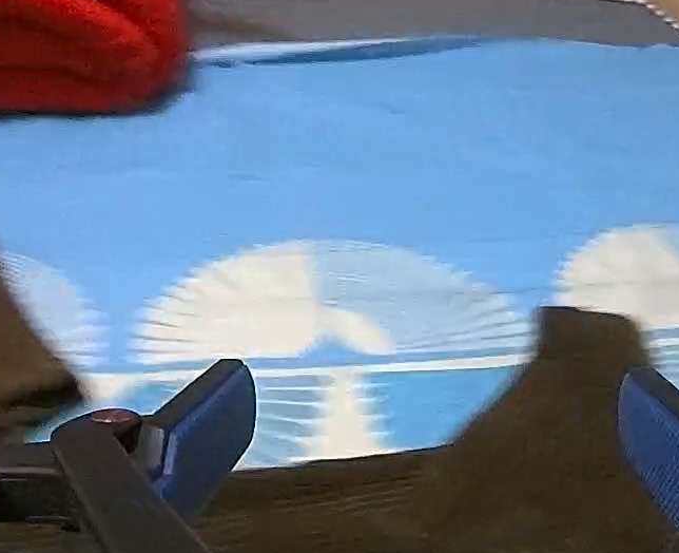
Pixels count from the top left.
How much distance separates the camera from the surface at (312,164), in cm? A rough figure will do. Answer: 82 cm
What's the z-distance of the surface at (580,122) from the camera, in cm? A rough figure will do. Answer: 91 cm
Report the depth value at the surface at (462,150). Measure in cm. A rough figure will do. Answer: 84 cm
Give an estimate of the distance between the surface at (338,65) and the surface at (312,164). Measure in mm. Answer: 302 mm
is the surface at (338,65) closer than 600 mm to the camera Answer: nope
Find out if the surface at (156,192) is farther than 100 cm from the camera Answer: nope
